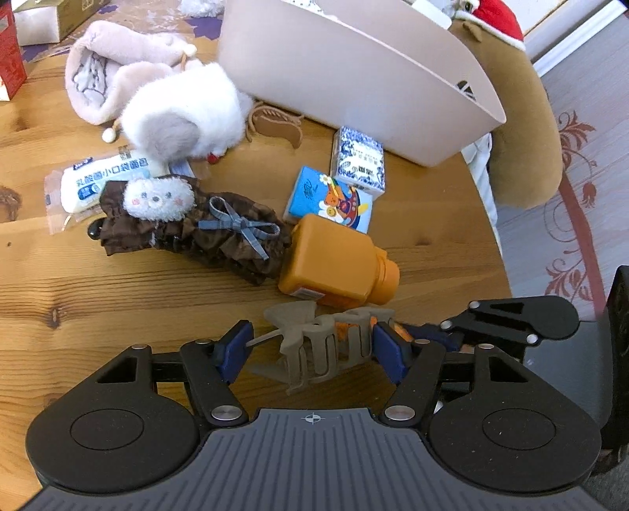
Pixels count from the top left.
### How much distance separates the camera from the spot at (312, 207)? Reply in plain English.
Depth: 21.8 centimeters.

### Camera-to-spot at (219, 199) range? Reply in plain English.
It's 17.3 centimeters away.

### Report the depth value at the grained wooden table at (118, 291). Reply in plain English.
16.3 centimeters or so.

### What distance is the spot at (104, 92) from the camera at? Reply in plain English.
Roughly 17.6 centimeters from the viewpoint.

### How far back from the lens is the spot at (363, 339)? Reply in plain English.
Its depth is about 14.9 centimeters.

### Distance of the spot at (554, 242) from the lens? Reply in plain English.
It's about 57.2 centimeters away.

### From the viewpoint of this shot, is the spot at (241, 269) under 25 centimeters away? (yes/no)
Yes.

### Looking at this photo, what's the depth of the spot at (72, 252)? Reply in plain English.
I'd say 15.4 centimeters.

